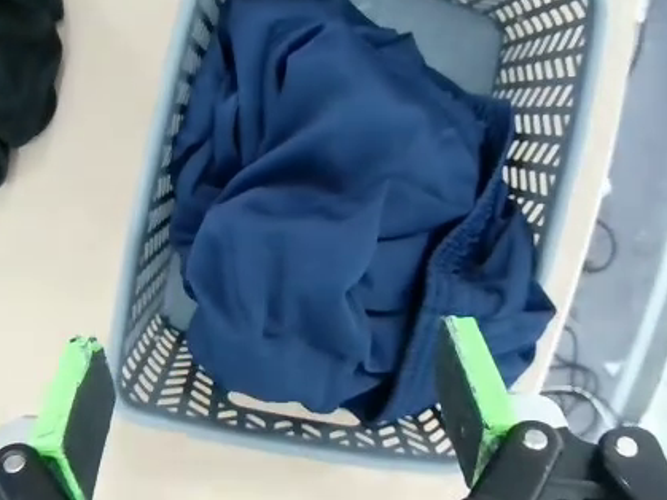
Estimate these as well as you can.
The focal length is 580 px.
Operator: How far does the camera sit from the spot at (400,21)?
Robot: The spot at (400,21) lies at roughly 15.5 in from the camera.
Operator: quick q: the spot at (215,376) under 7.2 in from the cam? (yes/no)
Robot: No.
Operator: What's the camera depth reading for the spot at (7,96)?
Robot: The image puts the spot at (7,96) at a depth of 12.8 in.
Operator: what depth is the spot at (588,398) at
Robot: The spot at (588,398) is at a depth of 61.0 in.
